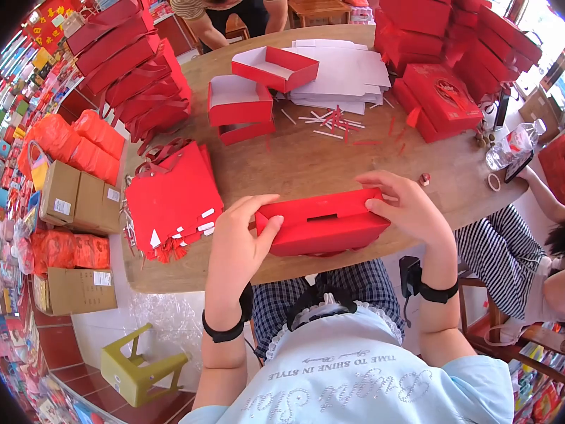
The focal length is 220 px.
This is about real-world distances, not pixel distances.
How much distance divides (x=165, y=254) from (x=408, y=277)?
0.49m

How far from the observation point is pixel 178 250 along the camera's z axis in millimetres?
436

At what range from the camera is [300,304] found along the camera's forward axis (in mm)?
545

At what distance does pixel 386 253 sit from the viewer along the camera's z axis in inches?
14.84

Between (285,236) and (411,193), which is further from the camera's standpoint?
(285,236)

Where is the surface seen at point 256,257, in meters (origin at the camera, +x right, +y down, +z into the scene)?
(-0.029, 0.051, 0.237)

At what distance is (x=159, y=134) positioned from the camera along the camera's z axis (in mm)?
511

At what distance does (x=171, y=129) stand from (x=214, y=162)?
18.2 cm

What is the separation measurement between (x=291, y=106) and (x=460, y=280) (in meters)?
1.15

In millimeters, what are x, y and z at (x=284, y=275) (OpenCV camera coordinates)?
(3, 119, 398)

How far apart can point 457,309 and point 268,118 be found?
0.50 meters

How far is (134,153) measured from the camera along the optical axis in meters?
0.54

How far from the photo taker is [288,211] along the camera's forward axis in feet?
0.93

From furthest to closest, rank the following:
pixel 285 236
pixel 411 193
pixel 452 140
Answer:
pixel 452 140 → pixel 285 236 → pixel 411 193

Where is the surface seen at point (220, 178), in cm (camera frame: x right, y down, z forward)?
(-13.8, -7.4, 46.4)

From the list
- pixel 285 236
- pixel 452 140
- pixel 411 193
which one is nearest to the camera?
pixel 411 193

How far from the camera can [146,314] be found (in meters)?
1.10

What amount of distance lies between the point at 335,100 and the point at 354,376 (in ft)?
1.76

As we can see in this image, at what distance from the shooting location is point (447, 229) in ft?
0.70

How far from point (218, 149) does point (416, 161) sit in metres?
0.46

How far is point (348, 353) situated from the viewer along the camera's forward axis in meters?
0.21
